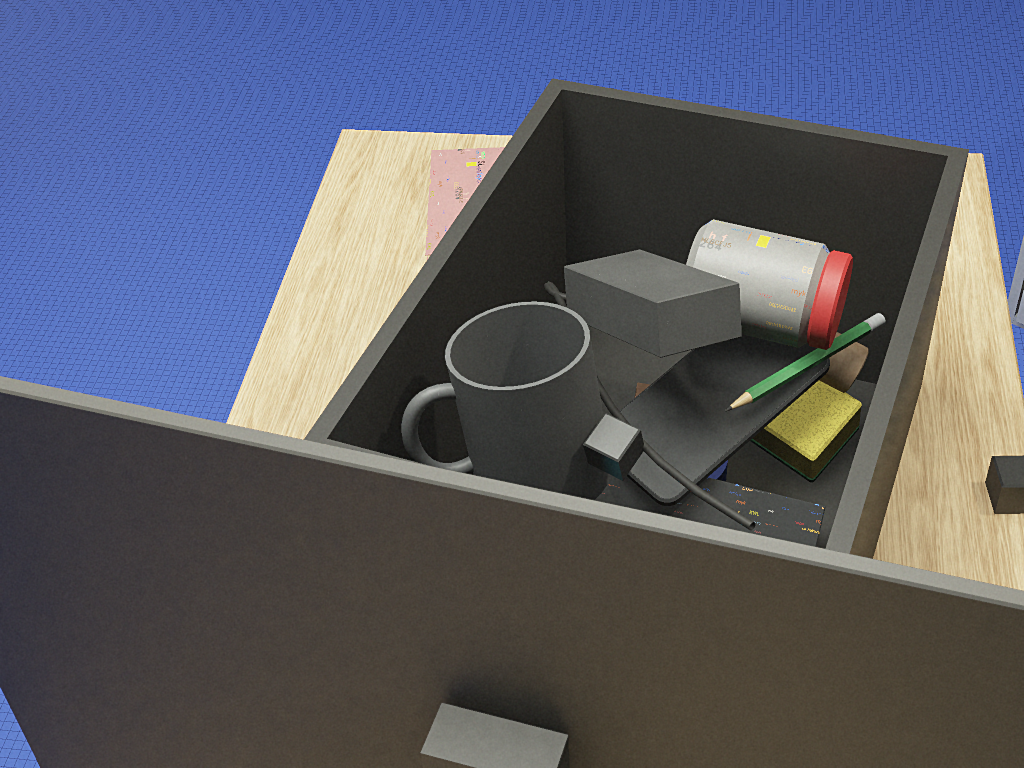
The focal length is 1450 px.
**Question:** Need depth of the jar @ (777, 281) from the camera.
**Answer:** 94.7 centimetres

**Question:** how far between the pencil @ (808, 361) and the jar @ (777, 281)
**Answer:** 6.6 centimetres

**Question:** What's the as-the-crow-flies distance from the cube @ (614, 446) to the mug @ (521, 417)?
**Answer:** 5.9 centimetres

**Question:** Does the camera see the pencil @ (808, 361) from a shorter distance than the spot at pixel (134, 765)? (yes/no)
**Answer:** no

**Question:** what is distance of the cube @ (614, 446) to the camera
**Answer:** 84.7 centimetres

